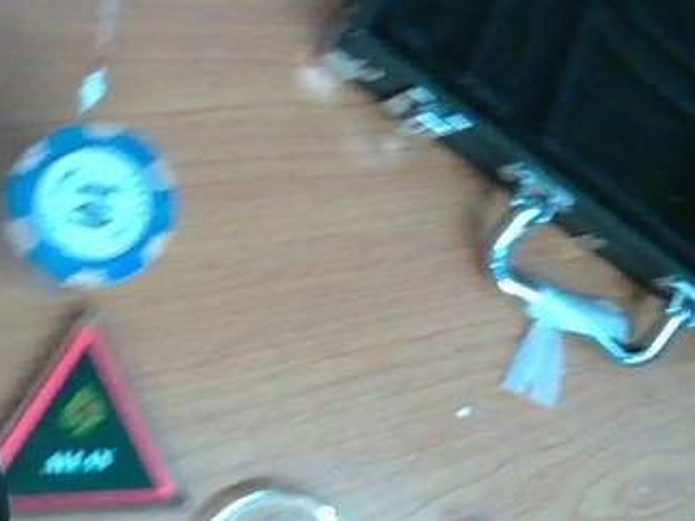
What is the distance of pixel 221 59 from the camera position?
0.298 m

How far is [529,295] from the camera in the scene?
0.348m

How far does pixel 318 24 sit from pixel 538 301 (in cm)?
14.3

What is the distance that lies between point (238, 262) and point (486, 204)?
0.115m

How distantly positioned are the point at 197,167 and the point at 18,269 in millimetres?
68

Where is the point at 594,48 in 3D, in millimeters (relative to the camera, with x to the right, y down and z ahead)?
(113, -96, 377)

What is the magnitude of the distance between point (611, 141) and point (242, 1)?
18.2 centimetres

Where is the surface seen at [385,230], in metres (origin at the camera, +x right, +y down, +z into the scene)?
(0.015, -0.012, 0.328)

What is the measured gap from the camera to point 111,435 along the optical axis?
0.268m

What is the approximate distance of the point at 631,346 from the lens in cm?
37.5

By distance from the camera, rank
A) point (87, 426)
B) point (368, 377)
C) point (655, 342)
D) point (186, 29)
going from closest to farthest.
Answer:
point (87, 426) → point (186, 29) → point (368, 377) → point (655, 342)

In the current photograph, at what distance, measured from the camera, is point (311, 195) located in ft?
1.027

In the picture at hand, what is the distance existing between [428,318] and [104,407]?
0.129 m

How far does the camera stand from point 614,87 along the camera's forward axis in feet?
1.261

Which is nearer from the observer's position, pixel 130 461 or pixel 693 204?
pixel 130 461

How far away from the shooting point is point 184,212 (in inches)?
11.34

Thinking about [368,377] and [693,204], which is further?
[693,204]

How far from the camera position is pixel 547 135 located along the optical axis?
33.8cm

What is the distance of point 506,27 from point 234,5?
11.5cm

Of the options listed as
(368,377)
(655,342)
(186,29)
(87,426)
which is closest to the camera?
(87,426)

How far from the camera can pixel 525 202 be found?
33.5 cm

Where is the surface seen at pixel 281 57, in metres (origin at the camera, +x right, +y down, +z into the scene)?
(-0.025, -0.076, 0.311)

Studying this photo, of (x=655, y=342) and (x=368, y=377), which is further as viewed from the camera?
(x=655, y=342)
